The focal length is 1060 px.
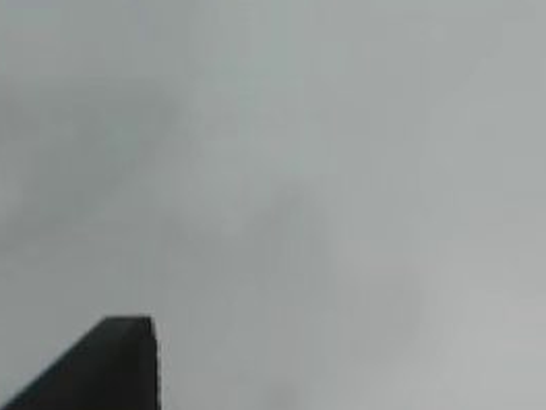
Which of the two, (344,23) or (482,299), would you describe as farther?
(344,23)

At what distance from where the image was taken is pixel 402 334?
349 mm

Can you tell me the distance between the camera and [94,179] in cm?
40.7

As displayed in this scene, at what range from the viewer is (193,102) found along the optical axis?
42.3 cm

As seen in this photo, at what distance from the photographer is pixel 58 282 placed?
15.02 inches

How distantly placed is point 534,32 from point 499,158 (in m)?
0.068

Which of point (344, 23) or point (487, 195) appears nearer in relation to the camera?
point (487, 195)

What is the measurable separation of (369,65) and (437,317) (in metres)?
0.119

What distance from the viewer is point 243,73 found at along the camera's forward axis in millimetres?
429

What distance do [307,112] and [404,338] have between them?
0.349ft

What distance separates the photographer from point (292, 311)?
360 mm

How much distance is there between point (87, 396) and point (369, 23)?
352 millimetres

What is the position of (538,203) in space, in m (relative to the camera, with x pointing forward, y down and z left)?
(0.372, 0.000, -0.094)

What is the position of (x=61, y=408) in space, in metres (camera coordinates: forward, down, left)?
(0.100, 0.018, 0.019)

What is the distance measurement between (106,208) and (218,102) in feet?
0.202

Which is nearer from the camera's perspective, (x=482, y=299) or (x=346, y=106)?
(x=482, y=299)

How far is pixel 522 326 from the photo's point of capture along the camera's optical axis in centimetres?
34.4

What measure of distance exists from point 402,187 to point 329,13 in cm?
9.8

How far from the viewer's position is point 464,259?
1.188ft

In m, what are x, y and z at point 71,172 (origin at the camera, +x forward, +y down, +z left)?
(0.410, -0.013, 0.075)

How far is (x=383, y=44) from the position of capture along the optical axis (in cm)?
42.9
